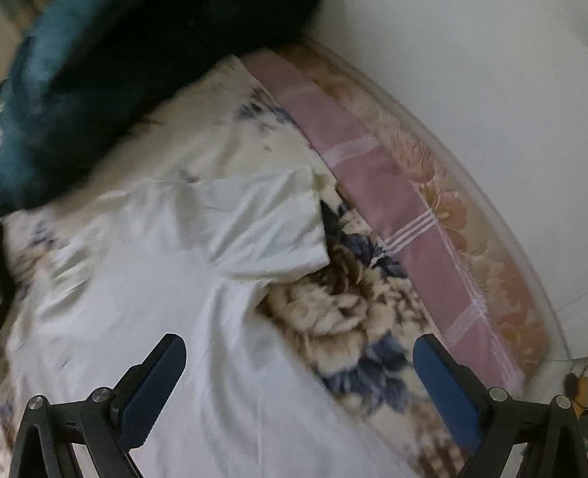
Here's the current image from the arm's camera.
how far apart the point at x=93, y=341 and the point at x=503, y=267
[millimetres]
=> Around 541 mm.
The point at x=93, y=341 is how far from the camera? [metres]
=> Close to 0.249 m.
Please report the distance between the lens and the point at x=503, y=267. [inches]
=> Roughly 11.0 in.
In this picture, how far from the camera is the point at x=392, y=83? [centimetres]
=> Looks like 39.9 cm.
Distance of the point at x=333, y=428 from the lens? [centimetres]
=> The camera is 21.5 cm from the point at x=333, y=428.
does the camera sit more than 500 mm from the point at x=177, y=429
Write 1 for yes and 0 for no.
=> 0
